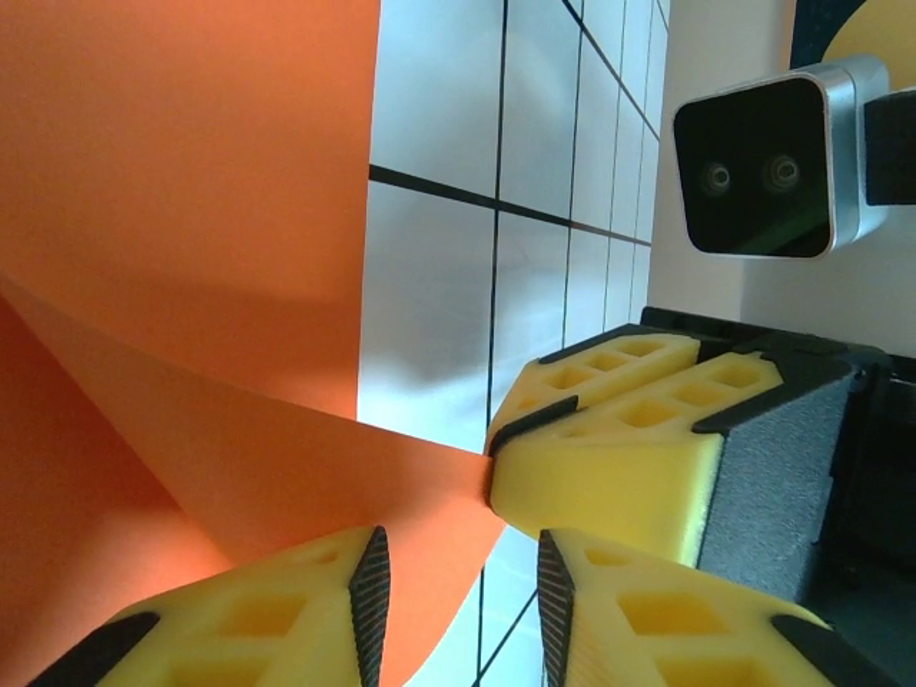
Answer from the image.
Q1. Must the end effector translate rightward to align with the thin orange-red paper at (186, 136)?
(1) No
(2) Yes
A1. 1

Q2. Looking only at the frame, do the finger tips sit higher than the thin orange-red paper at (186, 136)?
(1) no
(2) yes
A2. 1

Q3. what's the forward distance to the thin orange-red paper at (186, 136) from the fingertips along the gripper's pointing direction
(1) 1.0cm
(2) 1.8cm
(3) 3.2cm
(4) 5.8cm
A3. 3

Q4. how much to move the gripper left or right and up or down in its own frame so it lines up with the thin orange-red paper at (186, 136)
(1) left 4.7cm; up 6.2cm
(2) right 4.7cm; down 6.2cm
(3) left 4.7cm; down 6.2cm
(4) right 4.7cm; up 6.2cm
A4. 1

